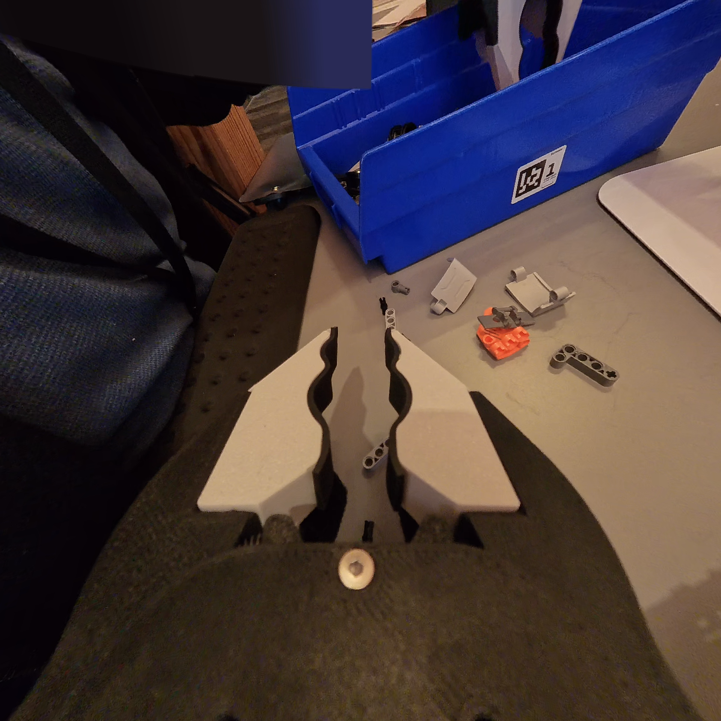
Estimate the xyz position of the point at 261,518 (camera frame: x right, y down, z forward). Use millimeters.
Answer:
(-21, 33, 63)

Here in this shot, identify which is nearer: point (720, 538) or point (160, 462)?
point (720, 538)

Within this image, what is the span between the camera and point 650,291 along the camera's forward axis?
0.196 meters

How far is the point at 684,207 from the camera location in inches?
8.69

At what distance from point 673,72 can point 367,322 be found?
27.1cm

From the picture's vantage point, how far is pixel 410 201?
211 mm

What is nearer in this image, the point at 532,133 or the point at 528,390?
the point at 528,390

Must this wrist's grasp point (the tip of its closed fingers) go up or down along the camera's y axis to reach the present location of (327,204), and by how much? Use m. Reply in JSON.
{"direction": "up", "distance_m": 0.137}

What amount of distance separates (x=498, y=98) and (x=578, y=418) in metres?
0.189

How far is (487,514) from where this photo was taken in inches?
2.43

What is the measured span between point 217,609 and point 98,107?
34.9 cm

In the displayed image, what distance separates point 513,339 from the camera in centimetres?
18.7

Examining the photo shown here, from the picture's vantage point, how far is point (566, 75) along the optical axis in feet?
0.591

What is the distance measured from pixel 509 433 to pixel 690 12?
28.9 centimetres

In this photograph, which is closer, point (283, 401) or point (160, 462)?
point (283, 401)

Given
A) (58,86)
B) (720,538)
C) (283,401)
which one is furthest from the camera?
(58,86)

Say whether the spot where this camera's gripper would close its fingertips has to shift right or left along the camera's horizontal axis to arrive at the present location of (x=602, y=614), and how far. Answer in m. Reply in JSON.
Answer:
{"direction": "right", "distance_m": 0.038}

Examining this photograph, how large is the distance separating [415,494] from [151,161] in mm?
365

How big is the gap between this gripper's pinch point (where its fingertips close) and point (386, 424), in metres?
0.071

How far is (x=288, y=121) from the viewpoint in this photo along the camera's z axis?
2759 mm

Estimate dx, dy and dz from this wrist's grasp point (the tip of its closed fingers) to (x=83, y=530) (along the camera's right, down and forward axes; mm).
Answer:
(-143, 102, 3)

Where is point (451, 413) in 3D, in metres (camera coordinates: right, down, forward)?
(0.026, 0.015, 0.086)

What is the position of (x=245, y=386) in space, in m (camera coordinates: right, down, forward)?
(-0.081, 0.018, 0.211)

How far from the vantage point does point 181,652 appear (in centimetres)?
4.1

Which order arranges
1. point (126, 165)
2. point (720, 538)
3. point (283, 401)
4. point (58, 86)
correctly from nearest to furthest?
1. point (283, 401)
2. point (720, 538)
3. point (58, 86)
4. point (126, 165)

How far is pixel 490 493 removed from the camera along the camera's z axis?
65mm

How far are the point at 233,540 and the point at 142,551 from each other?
16 millimetres
